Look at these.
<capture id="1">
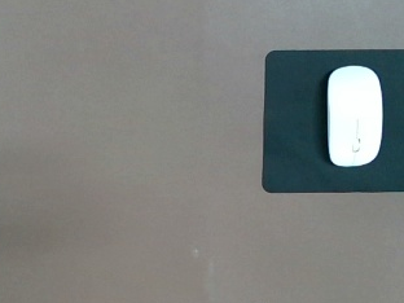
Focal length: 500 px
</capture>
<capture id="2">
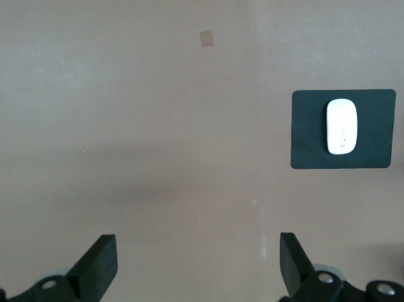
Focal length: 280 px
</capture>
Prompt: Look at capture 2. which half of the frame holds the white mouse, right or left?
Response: right

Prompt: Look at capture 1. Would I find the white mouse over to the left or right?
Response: right

